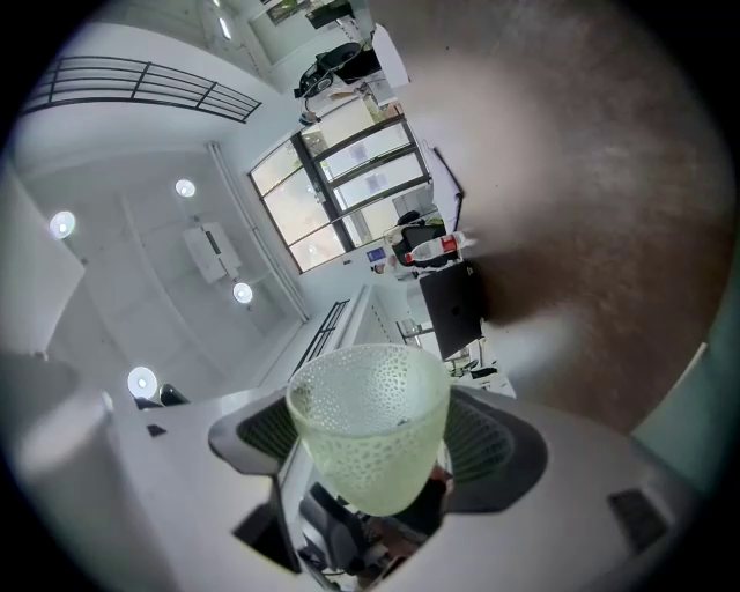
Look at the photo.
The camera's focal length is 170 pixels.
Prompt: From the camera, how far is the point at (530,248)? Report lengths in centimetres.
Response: Roughly 21.4 cm.

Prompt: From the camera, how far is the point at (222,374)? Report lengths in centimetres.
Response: Roughly 322.3 cm.

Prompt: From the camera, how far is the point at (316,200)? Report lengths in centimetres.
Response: Roughly 392.5 cm.

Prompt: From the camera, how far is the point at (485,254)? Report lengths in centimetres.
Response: Roughly 42.1 cm.

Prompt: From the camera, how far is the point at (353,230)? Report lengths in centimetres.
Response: Roughly 420.3 cm.

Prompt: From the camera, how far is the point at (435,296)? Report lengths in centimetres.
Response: Roughly 53.9 cm.

